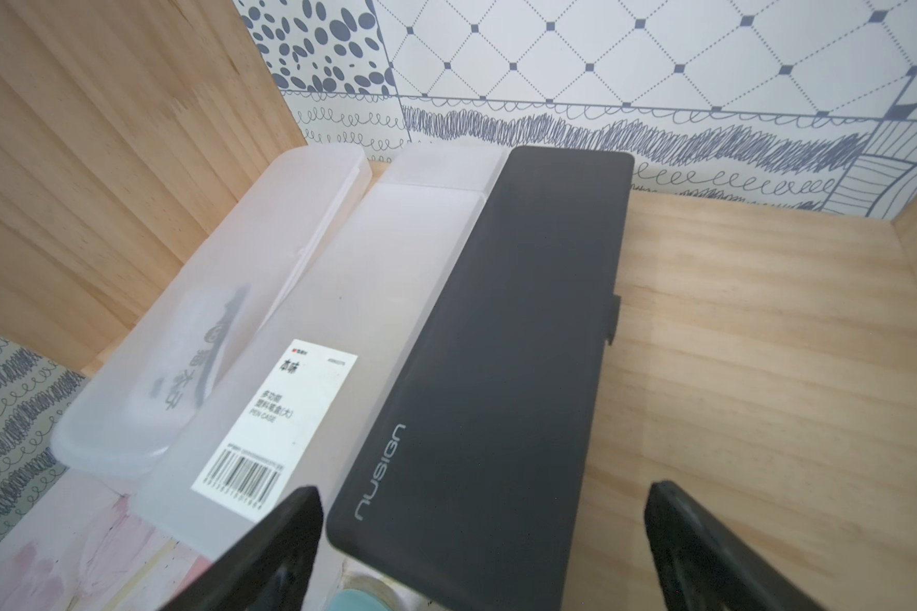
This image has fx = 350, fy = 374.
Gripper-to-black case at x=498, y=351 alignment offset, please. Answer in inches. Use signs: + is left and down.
-0.2, -0.7
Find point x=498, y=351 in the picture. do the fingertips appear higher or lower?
lower
